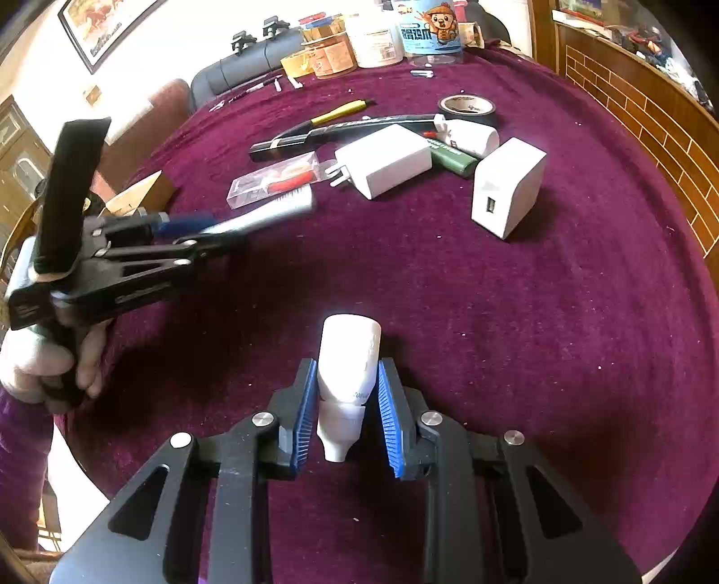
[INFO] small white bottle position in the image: [351, 341]
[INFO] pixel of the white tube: [472, 134]
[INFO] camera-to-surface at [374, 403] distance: 11.8 cm
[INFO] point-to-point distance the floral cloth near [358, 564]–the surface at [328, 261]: can't see any floral cloth
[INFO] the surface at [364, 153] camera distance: 17.1 cm
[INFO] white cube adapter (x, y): [508, 192]
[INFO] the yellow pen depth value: 26.3 cm
